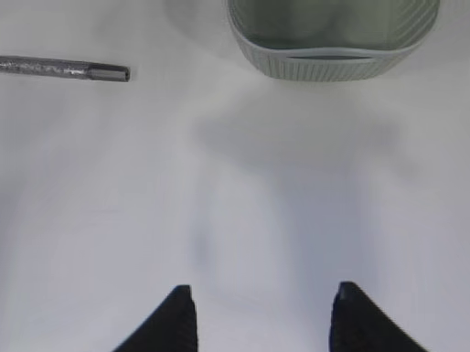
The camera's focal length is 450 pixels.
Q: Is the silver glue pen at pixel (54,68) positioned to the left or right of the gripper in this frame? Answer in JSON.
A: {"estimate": "left"}
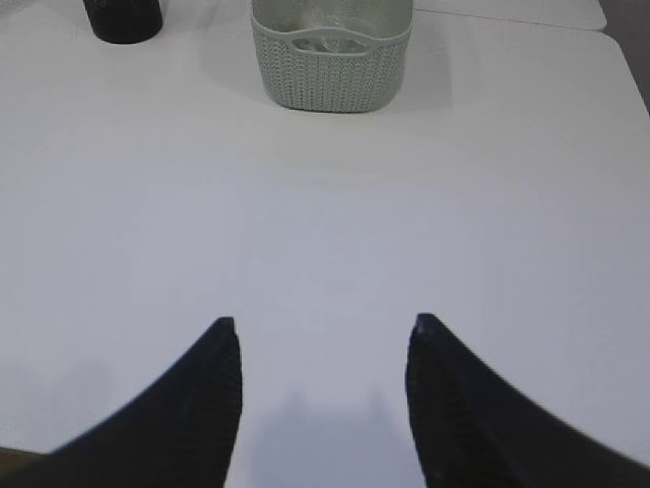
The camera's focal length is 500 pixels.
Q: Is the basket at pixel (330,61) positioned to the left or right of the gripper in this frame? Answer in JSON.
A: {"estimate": "right"}
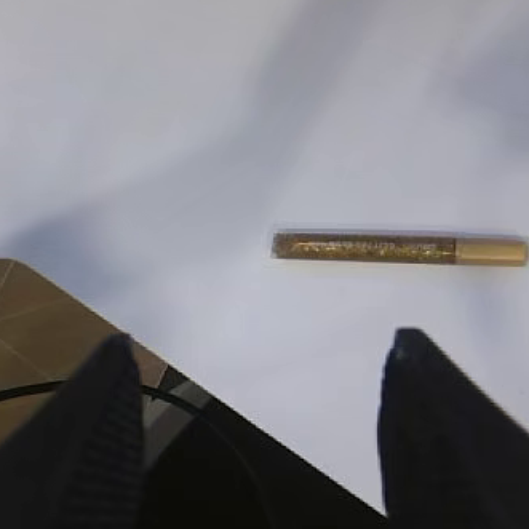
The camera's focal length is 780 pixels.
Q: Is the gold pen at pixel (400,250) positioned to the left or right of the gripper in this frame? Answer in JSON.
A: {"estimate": "right"}
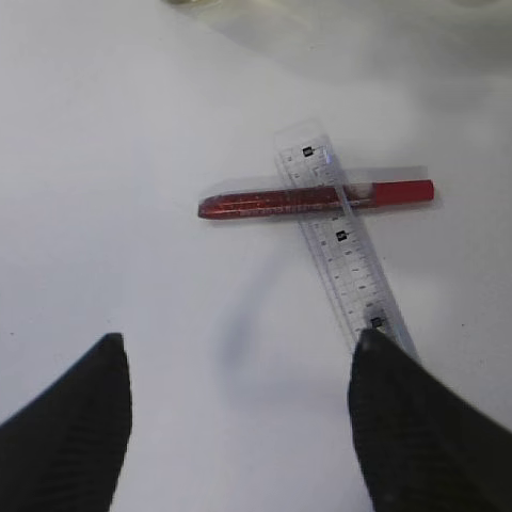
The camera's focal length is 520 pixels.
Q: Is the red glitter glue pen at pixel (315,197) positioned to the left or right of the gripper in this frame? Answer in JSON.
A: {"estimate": "right"}
